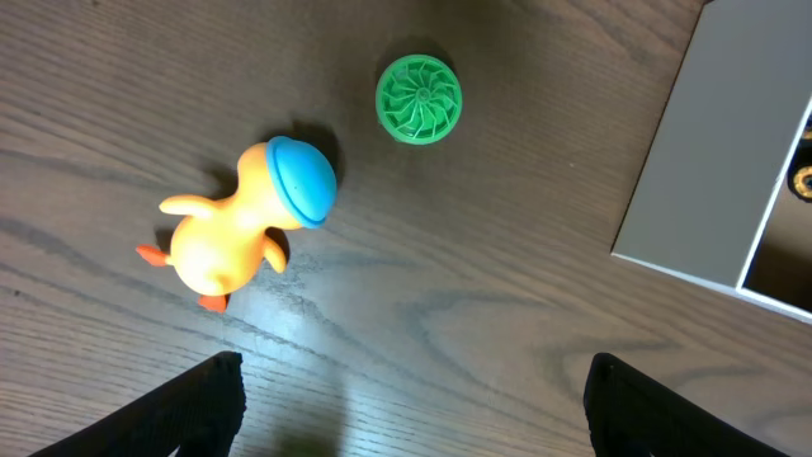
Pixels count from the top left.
Question: With pixel x increasing to the right, is the image centre's x minus the orange duck toy's x-coordinate positive or negative?
Answer: positive

Question: For someone behind the camera facing the same way, is the orange duck toy on their right-hand side?
Answer: no

